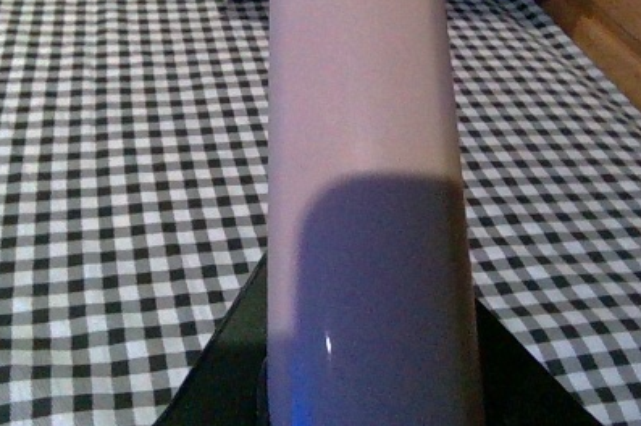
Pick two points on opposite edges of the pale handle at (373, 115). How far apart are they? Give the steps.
Real size ≈ 2.3 cm
Edge pixels: (269, 119), (455, 112)
Size in pixels = √((455 - 269)² + (119 - 112)²) = 186 px
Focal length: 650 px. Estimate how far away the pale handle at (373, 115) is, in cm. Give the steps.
Distance = focal length · real size / size in pixels = 650 · 2.3 / 186 = 8.0 cm
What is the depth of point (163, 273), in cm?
42.1
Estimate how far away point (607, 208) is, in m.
0.512
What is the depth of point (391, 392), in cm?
6.6
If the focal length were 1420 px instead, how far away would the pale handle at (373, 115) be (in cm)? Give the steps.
Distance = focal length · real size / size in pixels = 1420 · 2.3 / 186 = 17.6 cm
